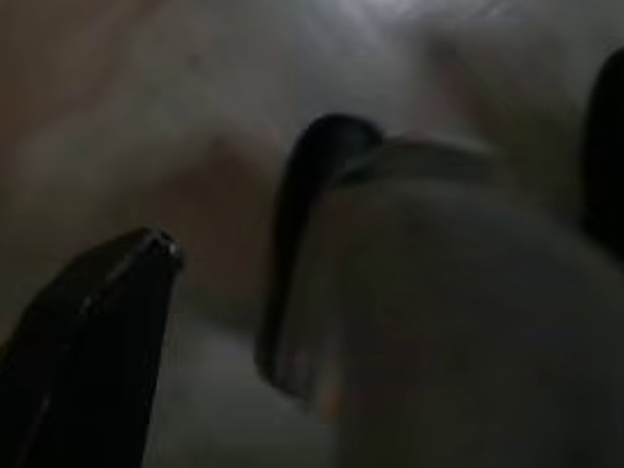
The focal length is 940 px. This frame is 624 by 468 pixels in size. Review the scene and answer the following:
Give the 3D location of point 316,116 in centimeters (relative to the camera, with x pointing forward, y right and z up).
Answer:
(60.4, 0.3, 7.5)

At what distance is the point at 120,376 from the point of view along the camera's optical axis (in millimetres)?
96

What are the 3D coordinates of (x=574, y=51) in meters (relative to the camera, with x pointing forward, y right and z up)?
(0.601, 0.169, 0.118)

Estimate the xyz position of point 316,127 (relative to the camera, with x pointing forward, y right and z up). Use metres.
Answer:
(0.606, 0.003, 0.068)

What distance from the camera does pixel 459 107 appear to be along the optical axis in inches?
23.90

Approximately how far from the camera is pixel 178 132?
1.955ft

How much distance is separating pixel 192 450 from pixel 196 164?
0.623 feet

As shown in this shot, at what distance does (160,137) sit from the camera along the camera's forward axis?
0.595 metres

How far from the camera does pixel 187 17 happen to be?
0.577 meters

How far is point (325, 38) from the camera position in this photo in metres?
0.589

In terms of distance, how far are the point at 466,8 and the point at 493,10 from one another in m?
0.018

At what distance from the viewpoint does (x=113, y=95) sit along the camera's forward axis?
1.914 ft

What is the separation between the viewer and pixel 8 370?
3.26 inches

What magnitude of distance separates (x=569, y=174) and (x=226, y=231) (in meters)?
0.229

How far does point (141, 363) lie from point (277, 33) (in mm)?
504

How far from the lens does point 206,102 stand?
0.593m
